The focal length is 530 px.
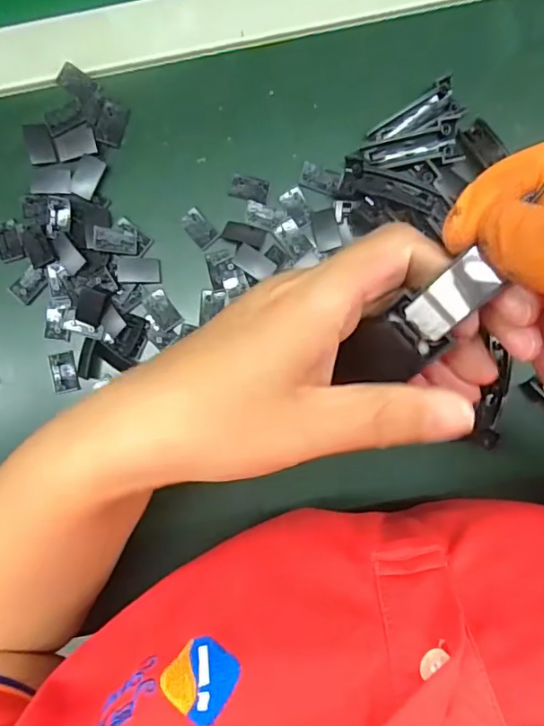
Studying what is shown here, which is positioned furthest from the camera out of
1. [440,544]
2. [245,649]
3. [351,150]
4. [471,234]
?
[351,150]

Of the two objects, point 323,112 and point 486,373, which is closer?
point 486,373

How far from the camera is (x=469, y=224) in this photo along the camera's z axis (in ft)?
0.540

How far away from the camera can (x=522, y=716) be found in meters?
0.166

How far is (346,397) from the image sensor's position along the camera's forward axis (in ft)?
0.584

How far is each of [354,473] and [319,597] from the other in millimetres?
154

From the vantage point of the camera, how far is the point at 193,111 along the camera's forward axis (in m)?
0.334

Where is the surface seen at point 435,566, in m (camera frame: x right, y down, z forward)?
(0.065, 0.081, 0.211)

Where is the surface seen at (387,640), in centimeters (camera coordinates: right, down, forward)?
(4.2, 10.0, 19.1)

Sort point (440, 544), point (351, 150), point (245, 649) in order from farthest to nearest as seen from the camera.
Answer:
point (351, 150), point (440, 544), point (245, 649)

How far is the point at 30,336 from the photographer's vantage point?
337 millimetres

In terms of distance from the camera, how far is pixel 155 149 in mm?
336

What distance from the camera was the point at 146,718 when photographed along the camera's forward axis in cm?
17.0

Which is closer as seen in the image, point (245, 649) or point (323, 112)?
point (245, 649)

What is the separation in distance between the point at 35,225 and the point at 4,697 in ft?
0.837

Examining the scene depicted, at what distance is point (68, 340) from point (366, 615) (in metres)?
0.242

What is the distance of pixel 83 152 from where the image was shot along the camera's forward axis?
1.091ft

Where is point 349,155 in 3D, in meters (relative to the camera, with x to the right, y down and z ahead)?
(0.048, -0.128, 0.328)

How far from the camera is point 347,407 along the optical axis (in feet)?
0.585

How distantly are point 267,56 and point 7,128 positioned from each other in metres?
0.170

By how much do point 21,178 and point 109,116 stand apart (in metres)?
0.068

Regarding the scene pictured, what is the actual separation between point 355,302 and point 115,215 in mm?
221

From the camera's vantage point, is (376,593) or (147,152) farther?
(147,152)
